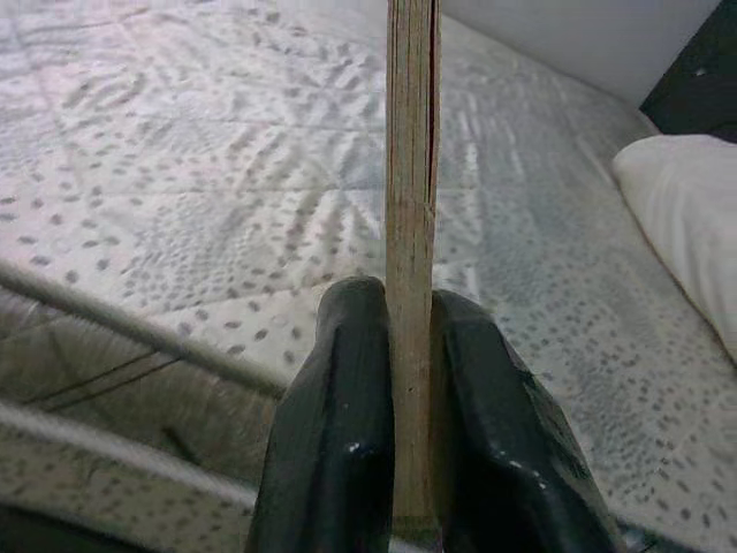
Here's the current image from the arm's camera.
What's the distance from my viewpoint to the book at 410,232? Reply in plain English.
The depth is 8.7 cm.
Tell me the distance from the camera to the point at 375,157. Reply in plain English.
Maybe 47.7 cm.
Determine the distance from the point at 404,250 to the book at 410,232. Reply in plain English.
Somewhere around 0.4 cm.
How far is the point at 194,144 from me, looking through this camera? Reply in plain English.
Somewhere near 36.8 cm.
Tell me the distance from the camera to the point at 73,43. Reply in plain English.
Maybe 40.4 cm.
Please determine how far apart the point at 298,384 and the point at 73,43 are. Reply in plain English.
My estimate is 47.0 cm.
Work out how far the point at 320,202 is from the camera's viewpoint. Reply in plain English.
I'd say 37.9 cm.
